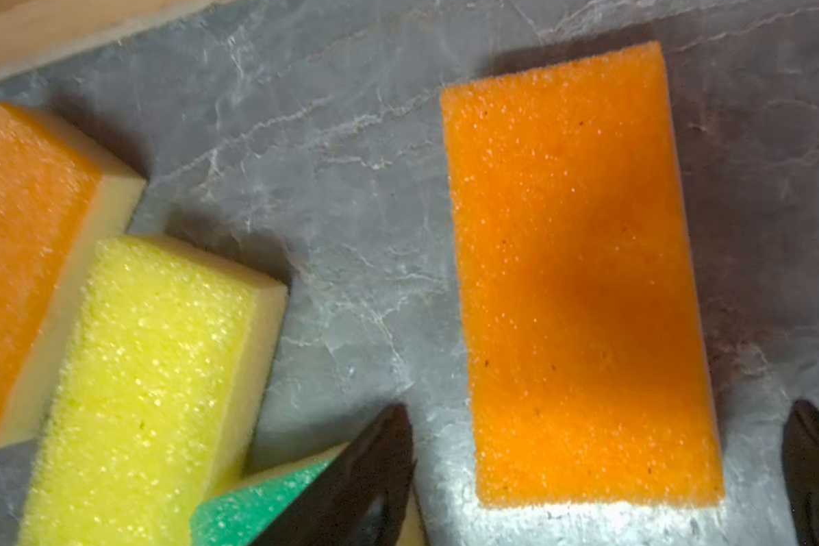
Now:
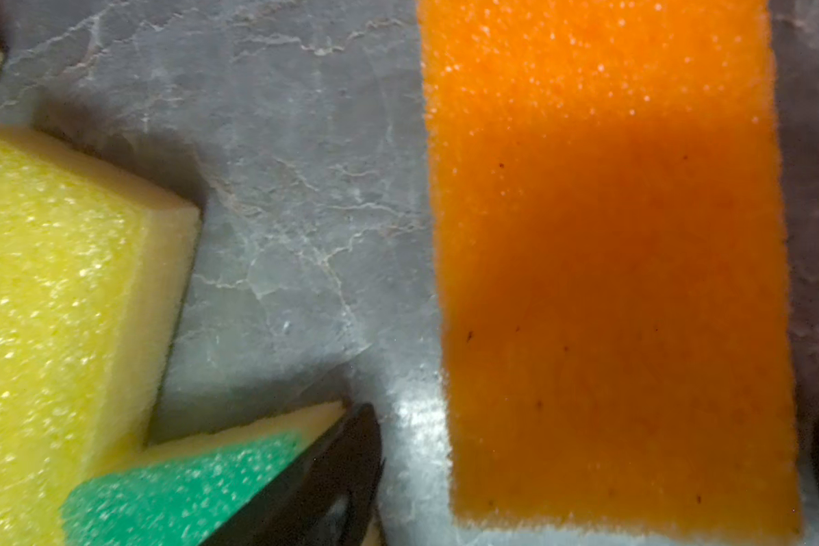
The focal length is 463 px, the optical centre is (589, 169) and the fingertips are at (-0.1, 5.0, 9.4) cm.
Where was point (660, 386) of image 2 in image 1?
[616, 390]
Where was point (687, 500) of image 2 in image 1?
[642, 472]
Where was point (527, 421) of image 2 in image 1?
[529, 424]
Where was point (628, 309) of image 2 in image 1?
[592, 336]
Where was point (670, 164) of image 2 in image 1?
[614, 234]
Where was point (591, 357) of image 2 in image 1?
[570, 373]
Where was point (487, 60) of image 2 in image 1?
[491, 172]
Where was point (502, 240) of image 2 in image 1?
[507, 294]
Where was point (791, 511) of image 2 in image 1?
[712, 475]
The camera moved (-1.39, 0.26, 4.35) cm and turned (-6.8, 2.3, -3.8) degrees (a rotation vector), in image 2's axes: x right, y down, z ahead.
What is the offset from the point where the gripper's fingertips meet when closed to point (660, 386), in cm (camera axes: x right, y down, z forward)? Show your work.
Same point in image 1: (616, 390)
Lens distortion: small
Without the rotation = (616, 390) rotated by (6.8, -2.3, 3.8) degrees = (584, 326)
Disparity in x = 584 - 660 = -76 px
Pixels from centre = 584 - 589 = -5 px
Depth = (focal length · move right - pixels from centre · move ahead) / disparity = (463 · (-1.39) - (-5) · 4.35) / (-76) = (-643.57 - (-21.75)) / (-76) = -621.82 / (-76) = 8.2 cm
Right of the camera ≈ 1.3 cm
Down from the camera ≈ 3.6 cm
Offset = (right, down, depth) - fingertips = (1.3, 3.6, 8.2) - (-0.1, 5.0, 9.4) = (1.4, -1.4, -1.2) cm
Between the fingers? no
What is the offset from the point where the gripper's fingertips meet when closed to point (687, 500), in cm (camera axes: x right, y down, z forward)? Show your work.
Same point in image 1: (642, 472)
Lens distortion: small
Without the rotation = (642, 472) rotated by (6.8, -2.3, 3.8) degrees = (603, 400)
Disparity in y = 400 - 500 = -100 px
Pixels from centre = 400 - 169 = 231 px
Depth = (focal length · move down - pixels from centre · move ahead) / disparity = (463 · 0.26 - 231 · 4.35) / (-100) = (120.38 - 1004.85) / (-100) = -884.47 / (-100) = 8.8 cm
Right of the camera ≈ 1.9 cm
Down from the camera ≈ 5.9 cm
Offset = (right, down, depth) - fingertips = (1.9, 5.9, 8.8) - (-0.1, 5.0, 9.4) = (2.0, 0.9, -0.6) cm
Between the fingers? yes
